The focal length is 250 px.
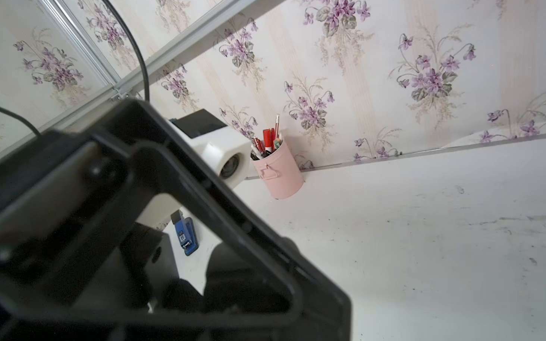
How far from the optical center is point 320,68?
52.3cm

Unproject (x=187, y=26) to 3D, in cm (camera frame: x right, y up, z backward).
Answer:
(-19.6, 30.4, -57.0)

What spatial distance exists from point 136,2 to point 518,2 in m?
0.706

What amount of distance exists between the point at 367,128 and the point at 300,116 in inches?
5.92

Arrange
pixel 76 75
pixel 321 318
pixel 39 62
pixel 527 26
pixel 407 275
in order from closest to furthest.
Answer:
pixel 321 318
pixel 407 275
pixel 527 26
pixel 39 62
pixel 76 75

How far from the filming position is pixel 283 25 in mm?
503

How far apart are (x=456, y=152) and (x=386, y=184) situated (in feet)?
0.421

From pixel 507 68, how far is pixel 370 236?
1.066 ft

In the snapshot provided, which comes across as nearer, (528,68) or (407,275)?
(407,275)

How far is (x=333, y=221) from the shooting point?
19.03 inches

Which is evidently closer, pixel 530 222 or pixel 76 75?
pixel 530 222

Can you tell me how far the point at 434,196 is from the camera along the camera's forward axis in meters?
0.429

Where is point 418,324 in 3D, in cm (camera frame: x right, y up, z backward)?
(17.3, -17.2, -30.5)

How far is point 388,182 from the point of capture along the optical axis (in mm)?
495

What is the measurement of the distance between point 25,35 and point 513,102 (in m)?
1.058

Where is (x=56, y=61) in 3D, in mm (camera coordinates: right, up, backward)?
(-587, 274, -655)

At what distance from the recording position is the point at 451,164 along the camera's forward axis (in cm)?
46.2

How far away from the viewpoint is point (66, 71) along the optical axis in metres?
0.672

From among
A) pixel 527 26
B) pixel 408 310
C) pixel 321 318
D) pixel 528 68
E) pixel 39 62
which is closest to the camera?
pixel 321 318

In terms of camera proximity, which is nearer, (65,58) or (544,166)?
(544,166)

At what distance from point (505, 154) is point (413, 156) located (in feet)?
0.438

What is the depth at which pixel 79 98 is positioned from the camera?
2.299ft

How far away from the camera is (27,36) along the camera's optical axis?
2.006 ft
